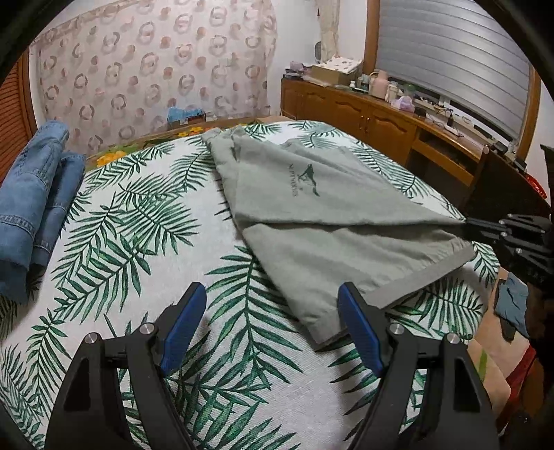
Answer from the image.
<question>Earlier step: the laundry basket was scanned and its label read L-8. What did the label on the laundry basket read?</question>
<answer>L-8</answer>
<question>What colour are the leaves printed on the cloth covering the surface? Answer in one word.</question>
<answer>green</answer>
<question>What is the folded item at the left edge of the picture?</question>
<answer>folded denim clothing</answer>
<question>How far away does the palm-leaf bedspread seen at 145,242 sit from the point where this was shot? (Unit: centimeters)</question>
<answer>18 centimetres</answer>
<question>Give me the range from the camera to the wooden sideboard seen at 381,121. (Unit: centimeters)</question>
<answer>122 centimetres</answer>
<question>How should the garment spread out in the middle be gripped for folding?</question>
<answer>pinch the fabric edge gently</answer>
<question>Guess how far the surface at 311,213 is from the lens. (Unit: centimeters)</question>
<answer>20 centimetres</answer>
